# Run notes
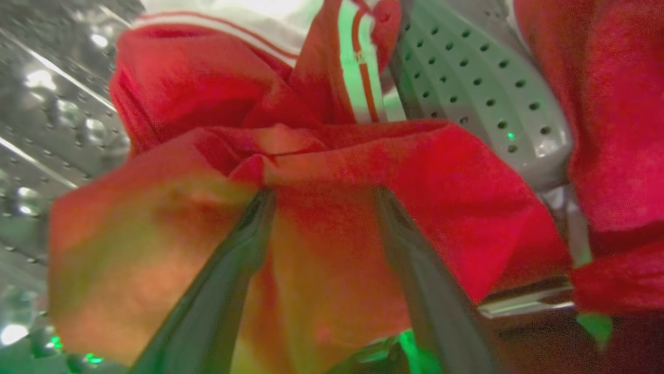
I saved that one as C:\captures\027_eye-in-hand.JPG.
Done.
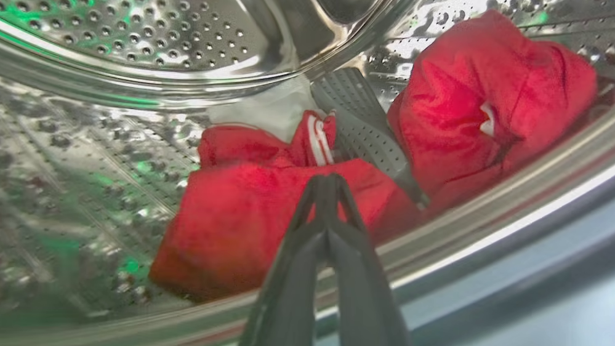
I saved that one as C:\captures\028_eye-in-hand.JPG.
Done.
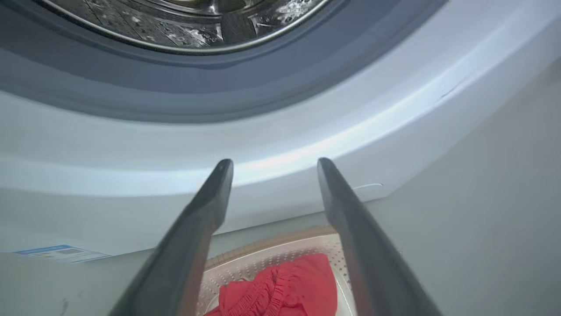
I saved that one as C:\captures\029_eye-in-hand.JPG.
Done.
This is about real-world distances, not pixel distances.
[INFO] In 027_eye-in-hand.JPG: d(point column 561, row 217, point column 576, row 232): 0.5 inches.
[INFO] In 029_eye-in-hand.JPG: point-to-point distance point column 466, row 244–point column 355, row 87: 18.4 inches.
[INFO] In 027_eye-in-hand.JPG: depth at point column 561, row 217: 6.1 inches.
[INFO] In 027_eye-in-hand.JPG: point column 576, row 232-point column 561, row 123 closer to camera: Point column 561, row 123.
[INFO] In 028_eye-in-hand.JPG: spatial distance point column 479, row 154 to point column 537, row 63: 2.5 inches.
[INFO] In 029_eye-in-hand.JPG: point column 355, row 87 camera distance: 7.4 inches.
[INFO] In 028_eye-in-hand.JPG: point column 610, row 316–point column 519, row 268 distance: 1.4 inches.
